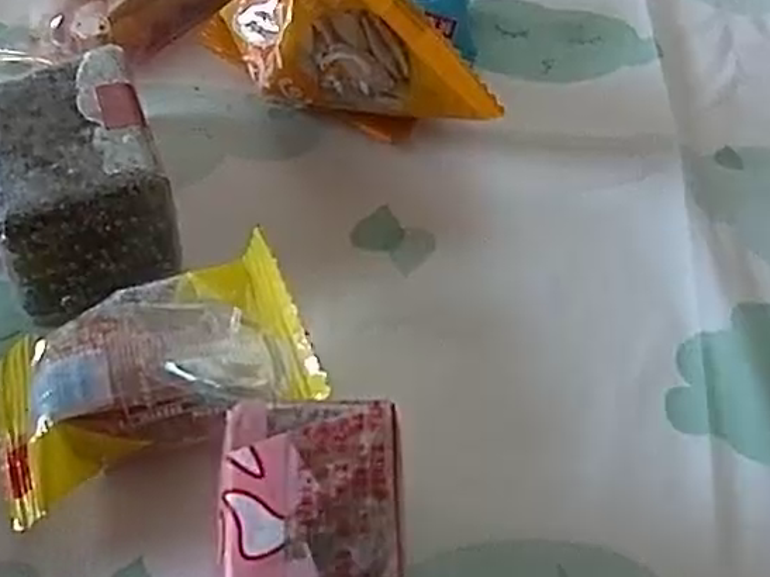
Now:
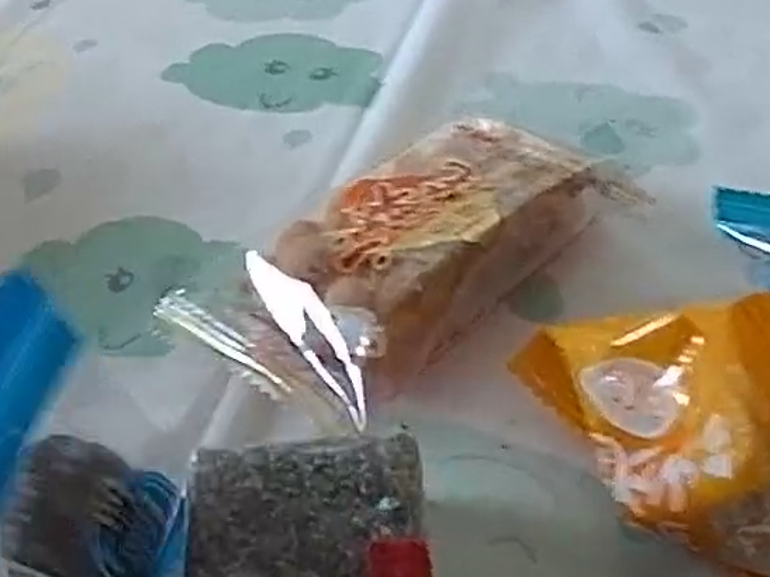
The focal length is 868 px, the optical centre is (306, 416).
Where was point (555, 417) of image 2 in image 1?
[228, 65]
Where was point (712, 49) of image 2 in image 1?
out of view
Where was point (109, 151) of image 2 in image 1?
out of view
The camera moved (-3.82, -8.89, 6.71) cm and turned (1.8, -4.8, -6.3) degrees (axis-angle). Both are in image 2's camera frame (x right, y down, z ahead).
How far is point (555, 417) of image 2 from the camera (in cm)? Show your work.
Same point in image 1: (228, 65)
Lens distortion: too large to triangulate
Depth by eye: about 16.0 cm
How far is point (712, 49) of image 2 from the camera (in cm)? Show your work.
Same point in image 1: out of view, so can't triangulate
Depth by eye: about 23.6 cm
